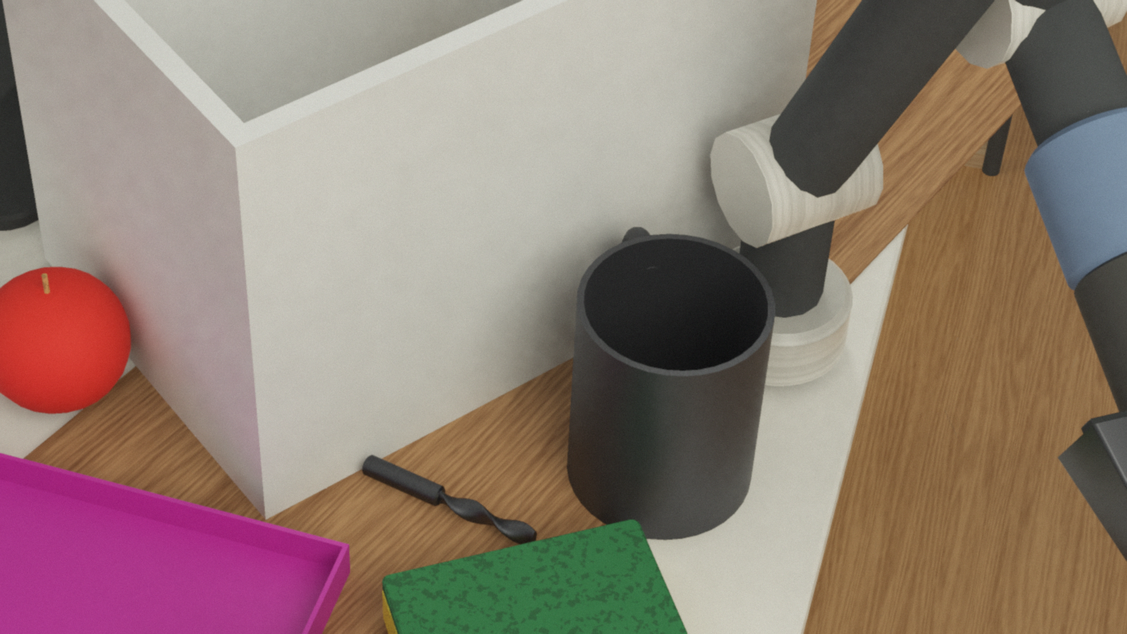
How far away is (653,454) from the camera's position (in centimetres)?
101.5

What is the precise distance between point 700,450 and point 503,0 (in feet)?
1.08

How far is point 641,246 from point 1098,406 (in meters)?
1.11

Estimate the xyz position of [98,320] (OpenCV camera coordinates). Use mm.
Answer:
(-206, 2, 1061)

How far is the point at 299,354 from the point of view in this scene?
1.00 meters

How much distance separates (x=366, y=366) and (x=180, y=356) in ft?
0.29

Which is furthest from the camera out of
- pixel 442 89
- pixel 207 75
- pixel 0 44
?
pixel 0 44

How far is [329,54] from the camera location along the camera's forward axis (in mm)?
1185

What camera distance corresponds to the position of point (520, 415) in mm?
1103

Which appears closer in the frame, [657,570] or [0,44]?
[657,570]

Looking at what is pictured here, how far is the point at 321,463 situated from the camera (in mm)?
1056

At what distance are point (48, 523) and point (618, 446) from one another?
252 millimetres

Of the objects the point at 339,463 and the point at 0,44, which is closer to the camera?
the point at 339,463

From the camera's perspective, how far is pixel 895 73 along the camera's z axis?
0.94m

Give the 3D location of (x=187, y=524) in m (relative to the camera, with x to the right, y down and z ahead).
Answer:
(-0.164, 0.090, 1.043)

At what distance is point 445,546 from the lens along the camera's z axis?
1.05 m

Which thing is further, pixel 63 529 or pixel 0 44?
pixel 0 44

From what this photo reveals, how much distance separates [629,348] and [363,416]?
12.4 cm

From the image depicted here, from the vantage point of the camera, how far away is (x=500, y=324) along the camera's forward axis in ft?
3.53

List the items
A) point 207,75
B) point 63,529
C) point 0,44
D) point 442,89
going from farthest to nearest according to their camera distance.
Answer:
1. point 0,44
2. point 207,75
3. point 63,529
4. point 442,89

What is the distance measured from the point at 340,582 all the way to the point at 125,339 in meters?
0.15

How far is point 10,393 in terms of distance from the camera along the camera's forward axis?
1065 millimetres

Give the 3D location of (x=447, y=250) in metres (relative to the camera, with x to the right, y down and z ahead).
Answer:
(-0.049, -0.028, 1.018)
